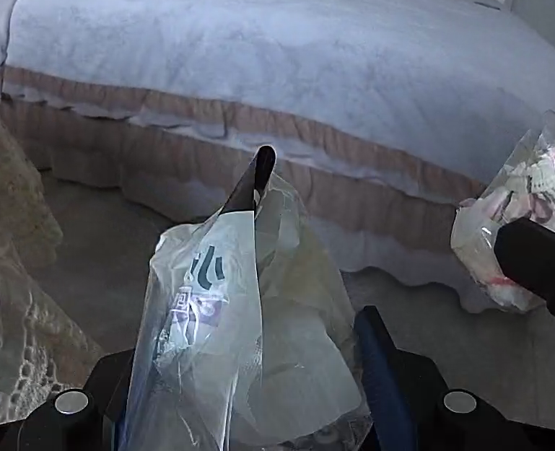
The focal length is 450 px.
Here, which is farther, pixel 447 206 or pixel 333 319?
pixel 447 206

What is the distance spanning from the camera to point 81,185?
3.486 feet

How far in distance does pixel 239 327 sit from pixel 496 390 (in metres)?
0.807

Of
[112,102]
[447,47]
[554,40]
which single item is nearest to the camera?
[447,47]

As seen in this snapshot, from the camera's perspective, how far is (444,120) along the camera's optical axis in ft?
2.128

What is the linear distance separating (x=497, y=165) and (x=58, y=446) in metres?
0.713

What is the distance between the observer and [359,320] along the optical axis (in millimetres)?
111

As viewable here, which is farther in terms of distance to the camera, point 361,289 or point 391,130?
point 361,289

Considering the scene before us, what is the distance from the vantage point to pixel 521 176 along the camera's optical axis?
4.39 inches

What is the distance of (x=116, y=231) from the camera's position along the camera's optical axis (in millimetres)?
948

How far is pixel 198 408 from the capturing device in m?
0.080

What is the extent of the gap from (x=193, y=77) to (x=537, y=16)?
3.398 meters

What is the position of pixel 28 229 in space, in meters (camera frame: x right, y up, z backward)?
(-0.174, -0.003, -0.278)

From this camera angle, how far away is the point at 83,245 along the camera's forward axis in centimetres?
90.1

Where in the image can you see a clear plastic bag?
(239, 365)

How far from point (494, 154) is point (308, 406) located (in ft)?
2.183

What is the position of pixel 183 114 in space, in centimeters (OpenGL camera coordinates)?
(-17.7, 21.0, -81.0)

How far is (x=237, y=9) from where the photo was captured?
2.355 ft
